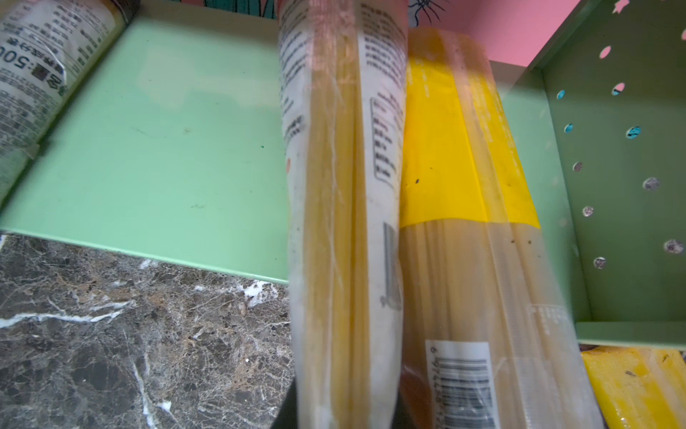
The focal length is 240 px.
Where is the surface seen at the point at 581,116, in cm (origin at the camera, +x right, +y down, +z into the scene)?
(15.7, -6.0, 16.3)

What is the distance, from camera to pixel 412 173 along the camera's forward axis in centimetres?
12.2

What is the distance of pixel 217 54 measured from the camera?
0.180 meters

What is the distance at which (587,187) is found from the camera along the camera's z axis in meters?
0.149

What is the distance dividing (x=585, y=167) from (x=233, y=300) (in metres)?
0.296

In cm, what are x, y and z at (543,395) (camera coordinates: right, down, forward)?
(7.1, 6.0, 8.4)

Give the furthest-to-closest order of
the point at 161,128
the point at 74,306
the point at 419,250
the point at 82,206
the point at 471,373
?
1. the point at 74,306
2. the point at 161,128
3. the point at 82,206
4. the point at 419,250
5. the point at 471,373

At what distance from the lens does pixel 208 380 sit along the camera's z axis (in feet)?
0.698

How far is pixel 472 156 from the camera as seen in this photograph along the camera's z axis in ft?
0.417

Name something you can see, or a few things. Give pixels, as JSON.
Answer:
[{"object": "red-ended pack", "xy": [342, 222]}]

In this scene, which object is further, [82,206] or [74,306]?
[74,306]

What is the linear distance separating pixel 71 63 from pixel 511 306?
27.4 centimetres

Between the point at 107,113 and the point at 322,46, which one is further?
the point at 107,113

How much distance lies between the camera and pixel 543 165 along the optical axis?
167 millimetres

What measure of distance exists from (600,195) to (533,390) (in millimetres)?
120

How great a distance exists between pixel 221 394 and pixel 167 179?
18.2 cm

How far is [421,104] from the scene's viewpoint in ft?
0.462

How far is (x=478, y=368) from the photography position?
8.7 cm
